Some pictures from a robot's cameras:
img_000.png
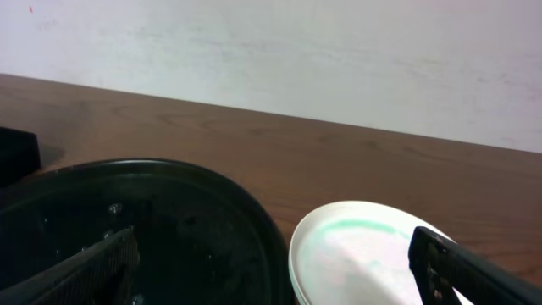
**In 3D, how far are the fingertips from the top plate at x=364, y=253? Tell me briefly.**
I estimate 9.4 inches.

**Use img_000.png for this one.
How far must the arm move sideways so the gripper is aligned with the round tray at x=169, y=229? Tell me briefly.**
It's 4.4 inches left.

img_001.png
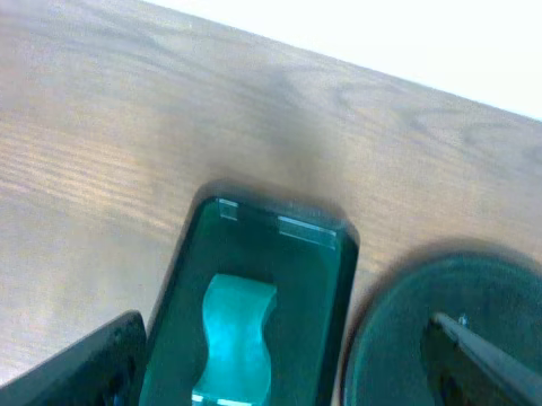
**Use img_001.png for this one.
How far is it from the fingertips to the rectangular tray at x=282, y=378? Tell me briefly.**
Distance is 12.4 inches.

